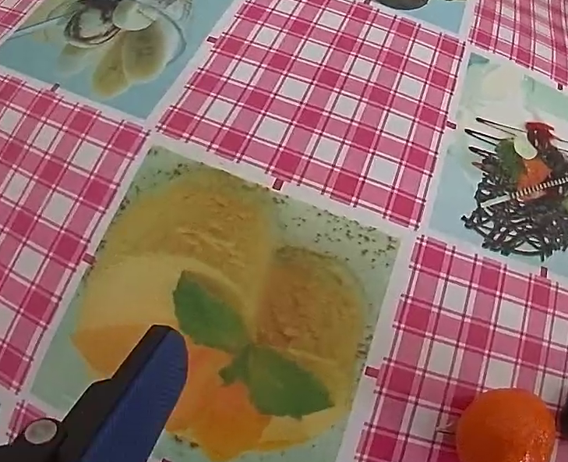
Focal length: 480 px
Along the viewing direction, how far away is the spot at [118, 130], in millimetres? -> 203 millimetres
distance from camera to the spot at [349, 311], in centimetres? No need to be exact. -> 18 centimetres
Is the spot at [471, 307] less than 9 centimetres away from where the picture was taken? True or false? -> False
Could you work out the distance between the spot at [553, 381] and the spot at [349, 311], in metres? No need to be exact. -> 0.09 metres
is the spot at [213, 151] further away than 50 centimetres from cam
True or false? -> False
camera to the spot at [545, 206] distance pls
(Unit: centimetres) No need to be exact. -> 20 centimetres
